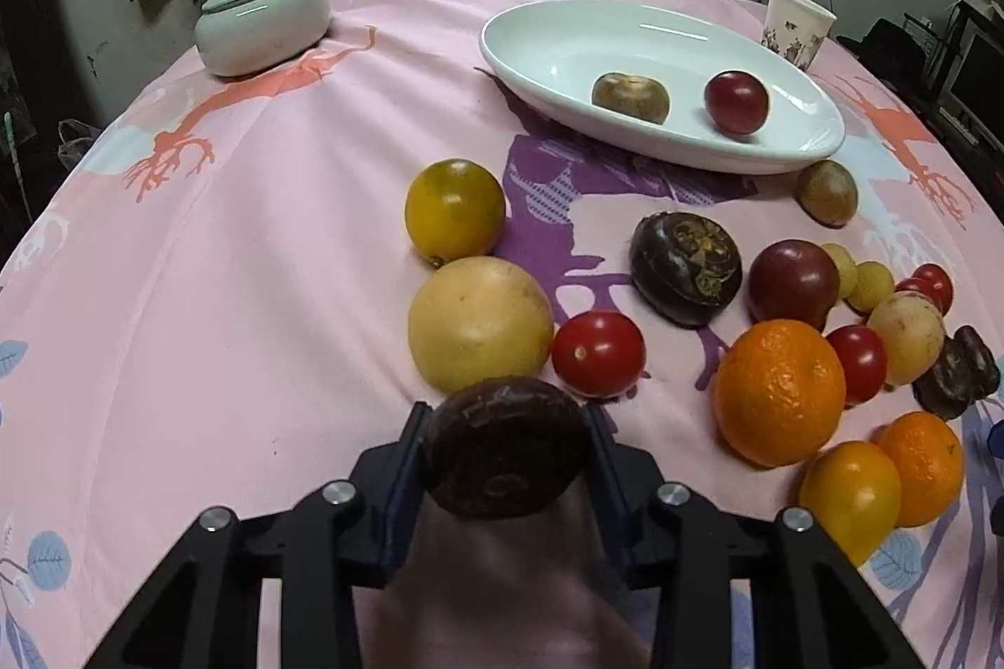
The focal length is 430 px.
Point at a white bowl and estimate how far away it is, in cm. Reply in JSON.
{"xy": [548, 49], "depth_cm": 27.8}
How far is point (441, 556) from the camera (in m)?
0.105
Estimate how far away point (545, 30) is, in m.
0.284
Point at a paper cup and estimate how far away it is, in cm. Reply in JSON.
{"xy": [797, 26], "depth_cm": 26.0}
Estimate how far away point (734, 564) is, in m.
0.062
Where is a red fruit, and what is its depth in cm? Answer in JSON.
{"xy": [860, 348], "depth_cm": 11.6}
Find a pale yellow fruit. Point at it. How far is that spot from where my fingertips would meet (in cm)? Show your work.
Where the fingertips would meet: pixel (503, 414), depth ~ 13.1 cm
Pale yellow fruit: pixel (478, 320), depth ~ 12.0 cm
Ahead = object depth - fingertip depth = 12.0 - 13.1 = -1.1 cm
Right of the fingertips ~ -0.7 cm
Down from the fingertips ~ -3.0 cm
Total distance = sqrt(ahead**2 + right**2 + down**2) = sqrt((-1.1)**2 + (-0.7)**2 + (-3.0)**2) = 3.3 cm
